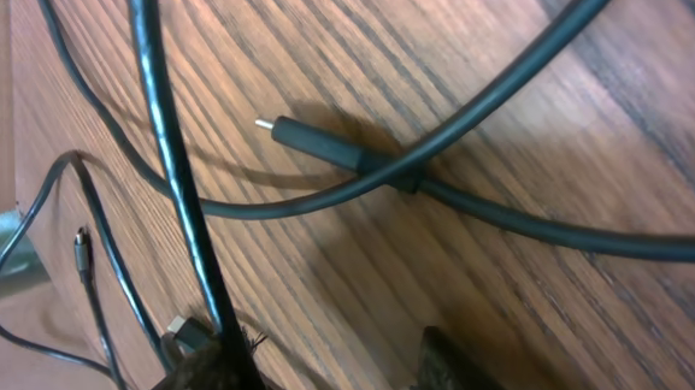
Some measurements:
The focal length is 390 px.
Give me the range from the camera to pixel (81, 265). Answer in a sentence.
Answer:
Looking through the camera, pixel (81, 265) is about 0.240 m away.
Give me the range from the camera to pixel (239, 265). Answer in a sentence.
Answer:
Looking through the camera, pixel (239, 265) is about 0.142 m away.
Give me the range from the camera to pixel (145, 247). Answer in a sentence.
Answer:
Looking through the camera, pixel (145, 247) is about 0.188 m away.
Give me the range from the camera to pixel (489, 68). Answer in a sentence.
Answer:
Looking through the camera, pixel (489, 68) is about 0.072 m away.
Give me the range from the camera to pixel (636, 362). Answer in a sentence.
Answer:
Looking through the camera, pixel (636, 362) is about 0.071 m away.
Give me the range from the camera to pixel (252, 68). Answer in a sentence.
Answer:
Looking through the camera, pixel (252, 68) is about 0.109 m away.
